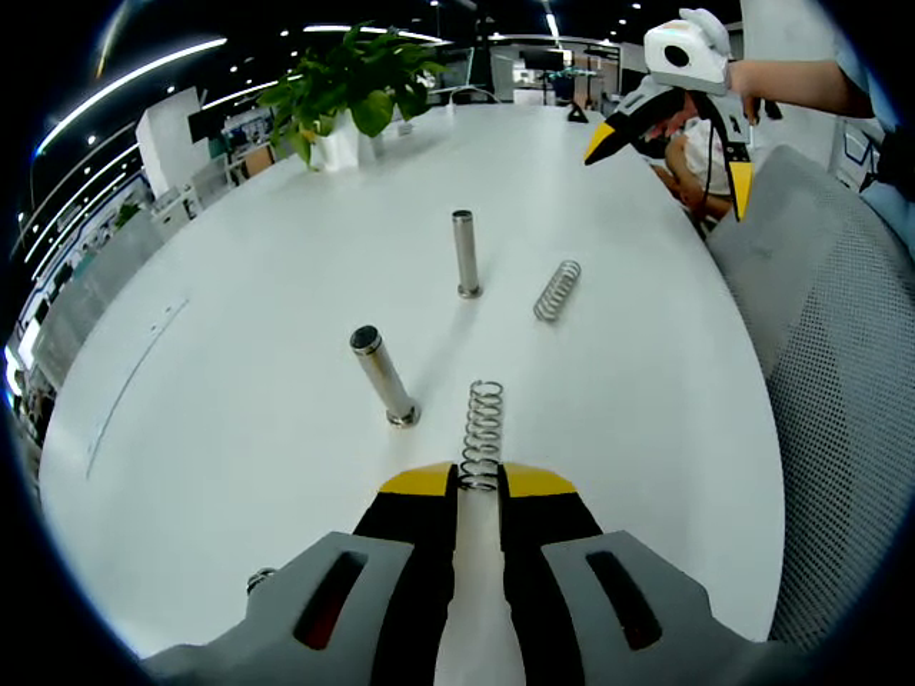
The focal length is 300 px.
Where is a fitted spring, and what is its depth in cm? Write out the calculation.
Pixel: (481, 453)
Edge pixels: (464, 433), (501, 437)
Apparent size = sqrt((501 - 464)^2 + (437 - 433)^2) = 37 px
Physical size ≈ 1.7 cm
Depth = focal length * physical size / apparent size = 300 * 1.7 / 37 = 13.8 cm
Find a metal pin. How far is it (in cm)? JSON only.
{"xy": [366, 343], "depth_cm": 10.0}
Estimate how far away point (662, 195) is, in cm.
32.6
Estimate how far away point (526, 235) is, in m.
0.25
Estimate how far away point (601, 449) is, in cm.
12.2
